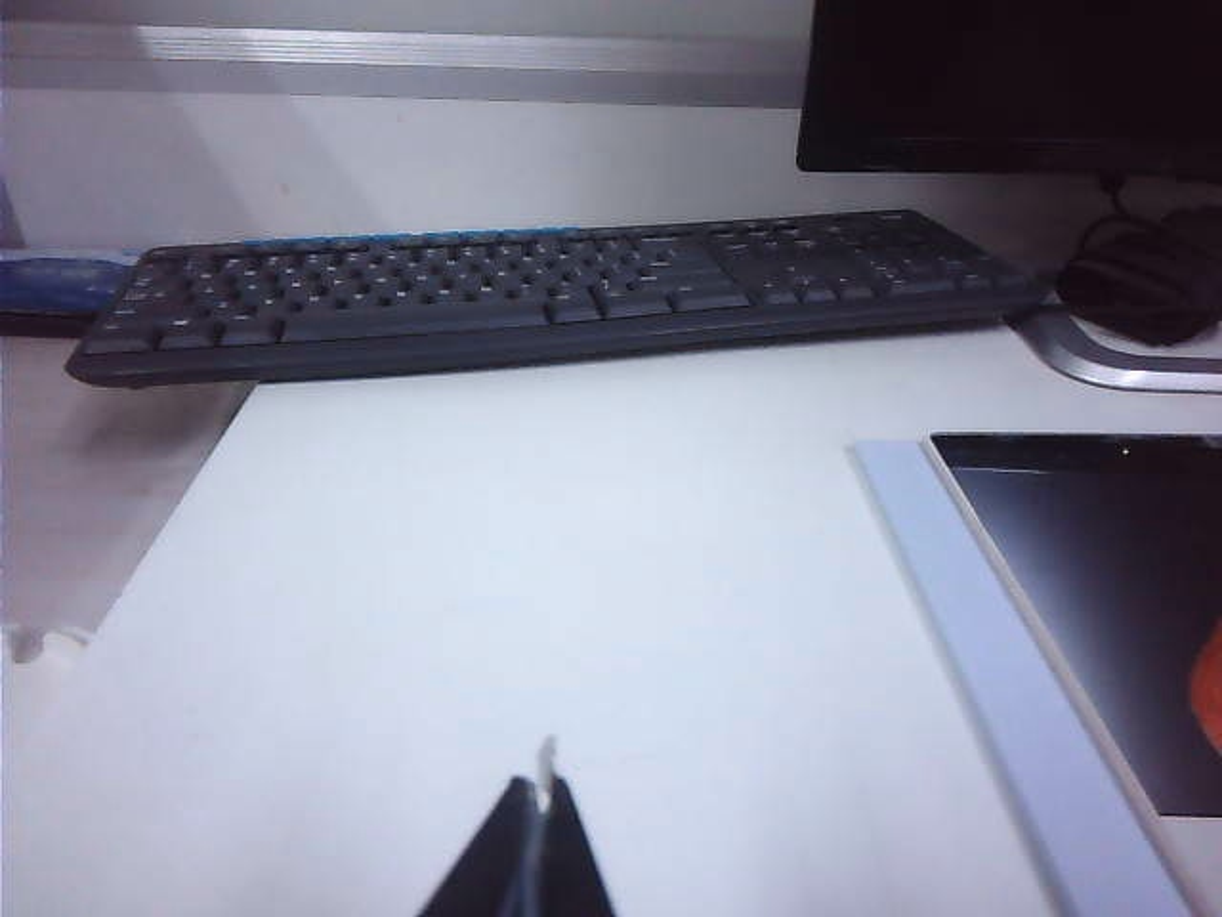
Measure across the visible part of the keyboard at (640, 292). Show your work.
Real span ≈ 43.0 cm
Edges: (95, 320), (1022, 274)
Span in pixels = √((1022 − 95)² + (320 − 274)²) = 928 px
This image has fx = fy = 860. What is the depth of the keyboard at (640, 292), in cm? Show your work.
Depth = focal length × real span / span in pixels = 860 × 43.0 / 928 = 39.8 cm
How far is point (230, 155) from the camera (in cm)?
54.6
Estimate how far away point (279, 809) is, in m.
0.198
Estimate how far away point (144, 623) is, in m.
0.247
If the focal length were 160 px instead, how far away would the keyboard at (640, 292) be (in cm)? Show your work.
Depth = focal length × real span / span in pixels = 160 × 43.0 / 928 = 7.4 cm
